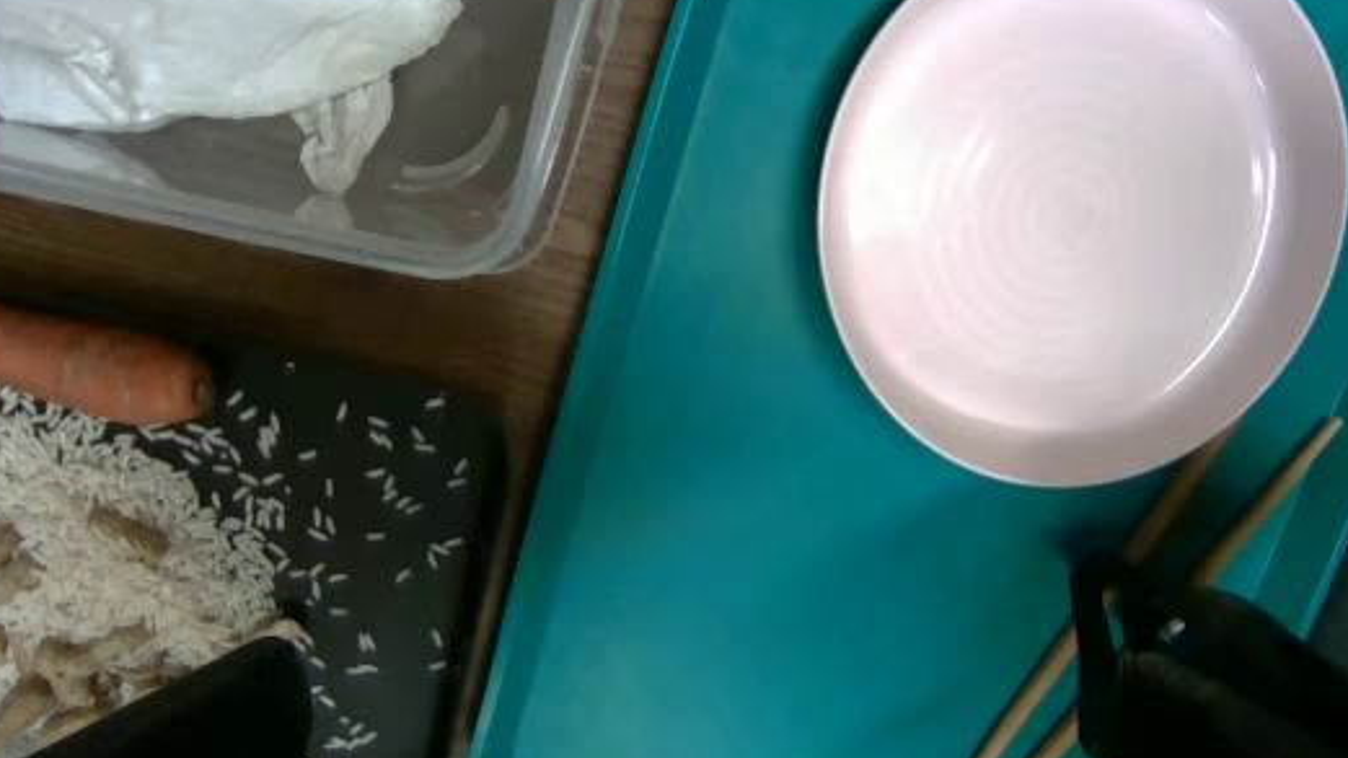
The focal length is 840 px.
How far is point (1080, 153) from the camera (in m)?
0.289
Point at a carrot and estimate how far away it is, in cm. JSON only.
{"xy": [115, 373], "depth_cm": 24.3}
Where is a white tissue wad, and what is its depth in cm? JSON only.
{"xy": [135, 24], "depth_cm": 21.7}
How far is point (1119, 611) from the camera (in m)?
0.293
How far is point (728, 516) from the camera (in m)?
0.304
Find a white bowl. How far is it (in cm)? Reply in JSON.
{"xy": [1085, 190], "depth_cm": 29.2}
